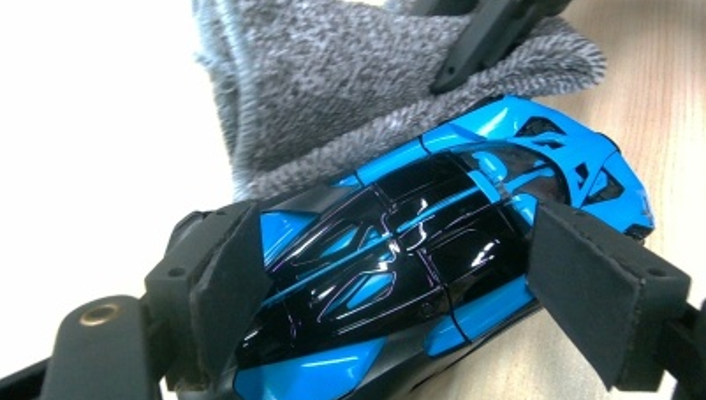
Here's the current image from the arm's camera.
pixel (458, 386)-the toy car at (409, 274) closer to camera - the toy car at (409, 274)
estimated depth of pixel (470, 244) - 9.0 cm
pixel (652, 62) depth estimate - 17.3 cm
